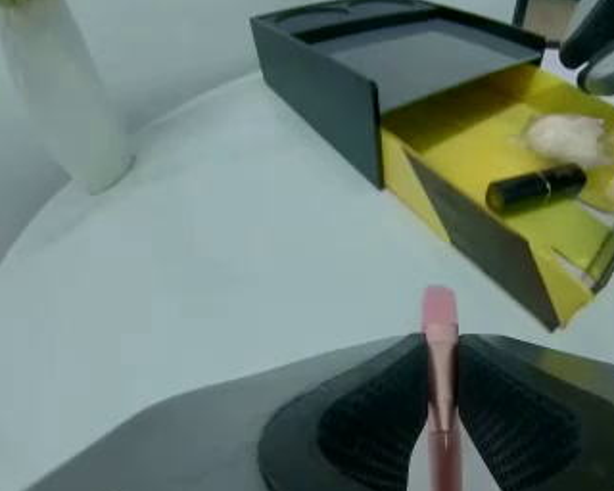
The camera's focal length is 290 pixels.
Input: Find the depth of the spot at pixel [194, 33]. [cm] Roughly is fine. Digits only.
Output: 33
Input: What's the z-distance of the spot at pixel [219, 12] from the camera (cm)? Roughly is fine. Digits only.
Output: 32
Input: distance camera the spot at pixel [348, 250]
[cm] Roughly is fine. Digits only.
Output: 18
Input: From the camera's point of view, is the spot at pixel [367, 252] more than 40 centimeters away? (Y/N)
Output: N.
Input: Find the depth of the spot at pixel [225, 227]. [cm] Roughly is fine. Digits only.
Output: 22
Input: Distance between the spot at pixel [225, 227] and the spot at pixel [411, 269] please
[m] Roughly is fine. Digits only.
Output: 0.13
